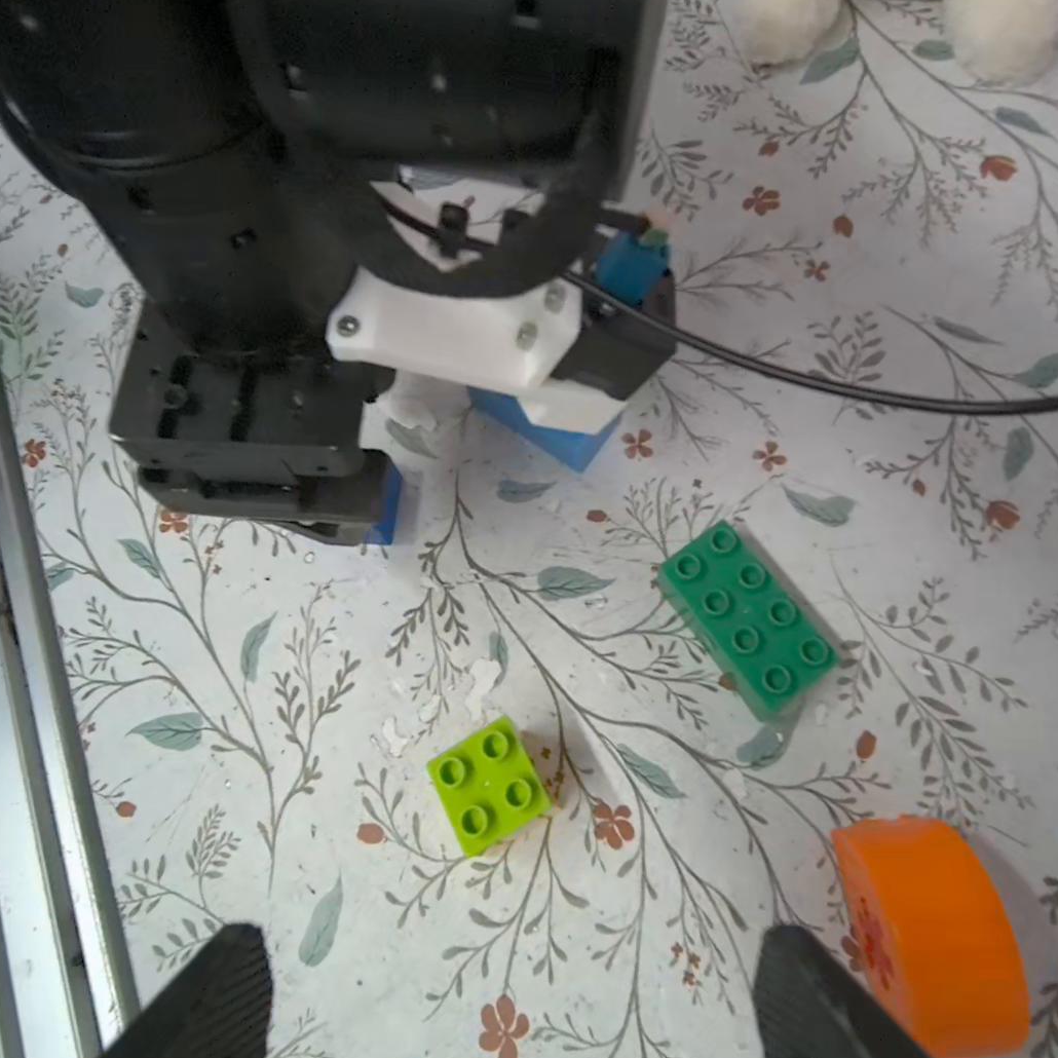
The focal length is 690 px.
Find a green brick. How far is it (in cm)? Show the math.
Location: (755, 629)
Edge pixels: (708, 650), (784, 591)
Apparent size = √((784 - 708)² + (650 - 591)²) = 96 px
Real size ≈ 3.4 cm
Distance from the camera = focal length · real size / apparent size = 690 · 3.4 / 96 = 24.4 cm
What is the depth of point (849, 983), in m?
0.080
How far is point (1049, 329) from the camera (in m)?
0.291
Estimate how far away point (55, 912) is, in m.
0.273
